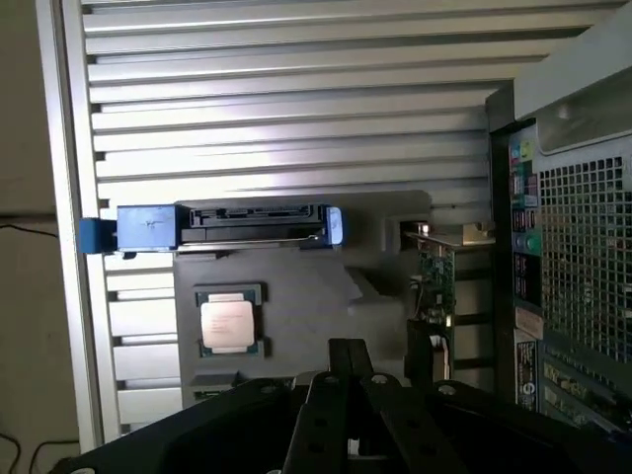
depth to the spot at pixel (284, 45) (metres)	0.32
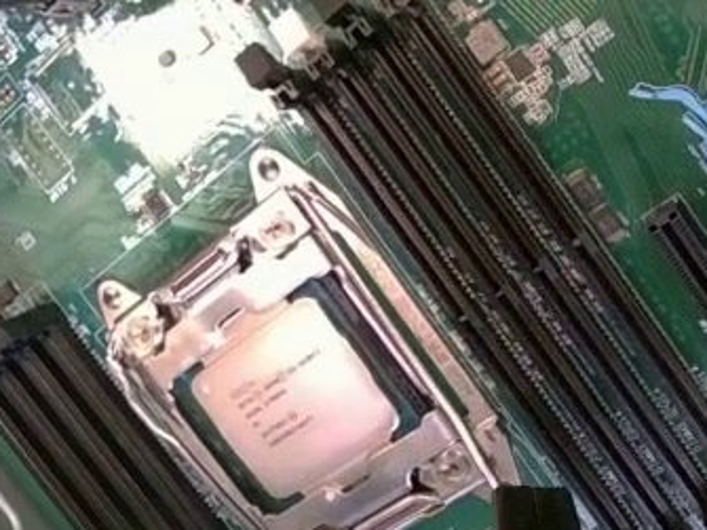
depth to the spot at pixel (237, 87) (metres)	0.20
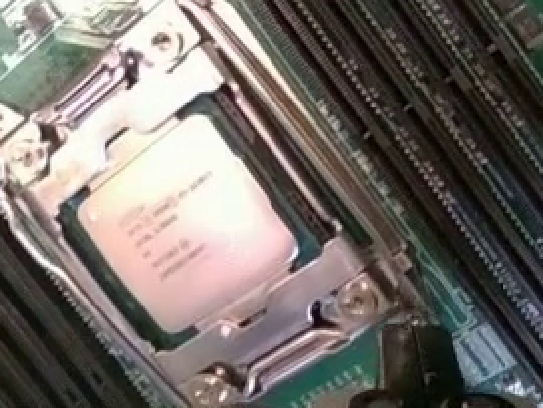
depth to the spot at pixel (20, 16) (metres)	0.18
